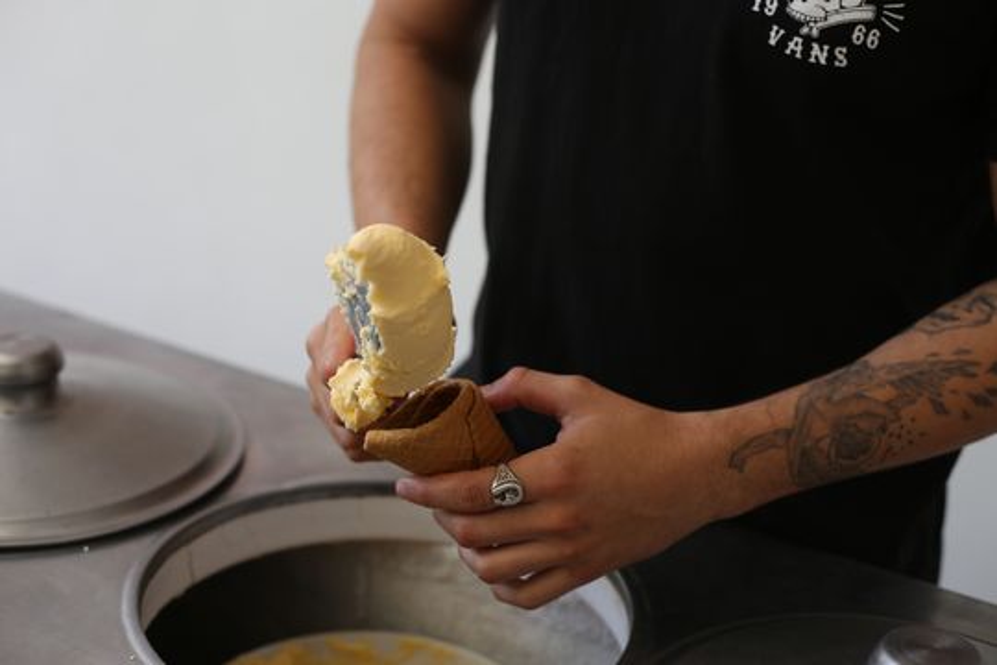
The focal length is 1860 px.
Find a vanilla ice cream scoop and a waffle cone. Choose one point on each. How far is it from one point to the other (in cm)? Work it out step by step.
Vanilla ice cream scoop: pixel (390, 320), depth ≈ 105.6 cm
Waffle cone: pixel (440, 431), depth ≈ 109.3 cm
Offset in the image plane ≈ 7.0 cm
Depth offset = 109.3 − 105.6 = 3.7 cm
Distance = √(offset in the image plane² + depth offset²) = √(7.0² + 3.7²) = 7.9 cm
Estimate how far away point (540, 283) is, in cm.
146.3
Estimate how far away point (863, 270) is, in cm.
133.4
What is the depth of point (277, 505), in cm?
133.2
